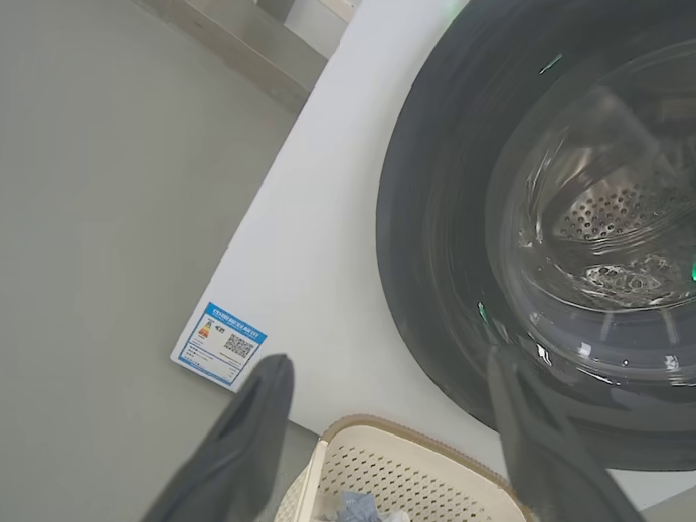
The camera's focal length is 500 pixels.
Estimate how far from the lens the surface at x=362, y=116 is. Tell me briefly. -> About 0.345 metres from the camera.
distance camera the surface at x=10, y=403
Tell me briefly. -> Depth: 0.450 metres.
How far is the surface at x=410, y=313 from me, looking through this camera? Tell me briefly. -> 0.397 metres from the camera.
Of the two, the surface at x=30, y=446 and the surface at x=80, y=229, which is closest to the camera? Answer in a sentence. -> That would be the surface at x=30, y=446.
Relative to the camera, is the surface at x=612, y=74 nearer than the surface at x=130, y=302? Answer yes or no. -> yes
